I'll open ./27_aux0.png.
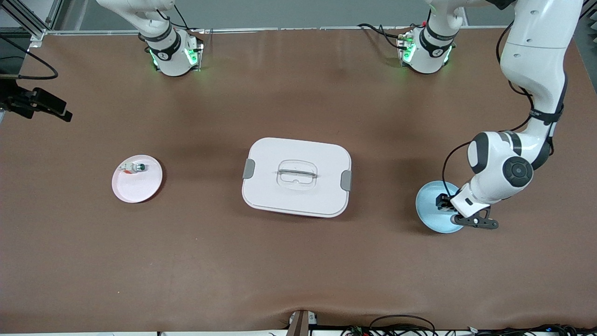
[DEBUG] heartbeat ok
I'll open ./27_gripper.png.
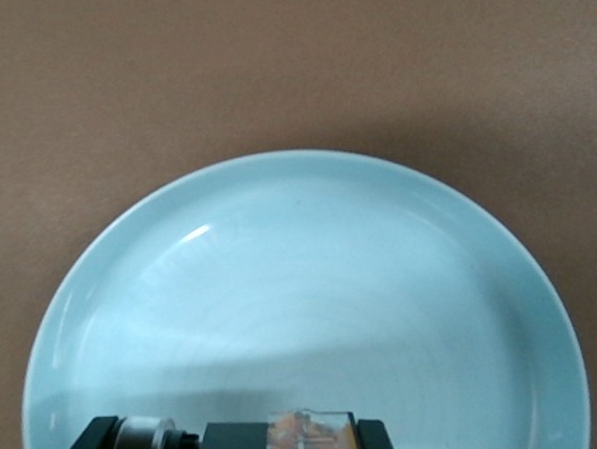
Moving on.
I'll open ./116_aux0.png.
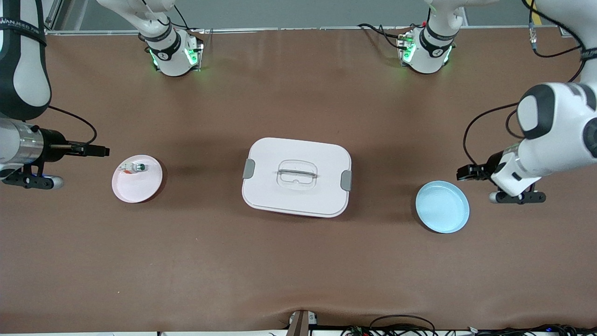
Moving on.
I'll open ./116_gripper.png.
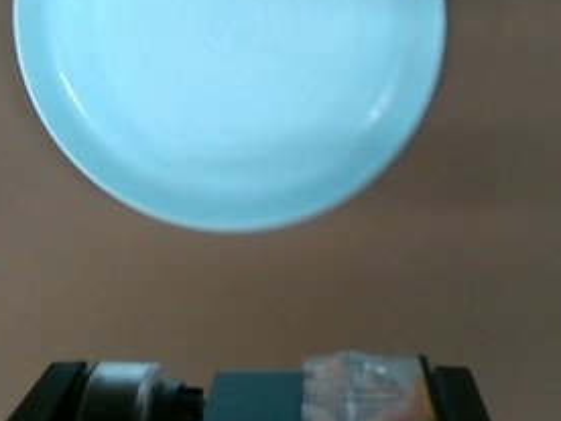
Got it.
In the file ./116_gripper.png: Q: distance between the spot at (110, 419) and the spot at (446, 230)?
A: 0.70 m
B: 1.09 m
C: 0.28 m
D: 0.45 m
C

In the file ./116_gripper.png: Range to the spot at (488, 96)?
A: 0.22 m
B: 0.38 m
B

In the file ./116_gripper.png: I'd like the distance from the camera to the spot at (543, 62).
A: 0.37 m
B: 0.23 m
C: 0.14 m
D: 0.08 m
A

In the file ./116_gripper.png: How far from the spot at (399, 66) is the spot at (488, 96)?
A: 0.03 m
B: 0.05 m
B

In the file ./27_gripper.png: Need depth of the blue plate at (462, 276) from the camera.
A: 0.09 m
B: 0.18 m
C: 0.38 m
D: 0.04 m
B

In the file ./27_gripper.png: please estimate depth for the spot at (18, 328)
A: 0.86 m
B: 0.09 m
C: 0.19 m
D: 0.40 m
C

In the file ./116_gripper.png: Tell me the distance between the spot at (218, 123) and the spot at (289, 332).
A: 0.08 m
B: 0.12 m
B

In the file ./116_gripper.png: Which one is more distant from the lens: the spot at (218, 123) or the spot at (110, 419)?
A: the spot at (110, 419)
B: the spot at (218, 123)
B

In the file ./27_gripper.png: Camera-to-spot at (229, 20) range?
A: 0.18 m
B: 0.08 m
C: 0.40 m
A

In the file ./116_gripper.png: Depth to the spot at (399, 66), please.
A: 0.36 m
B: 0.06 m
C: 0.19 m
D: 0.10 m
A

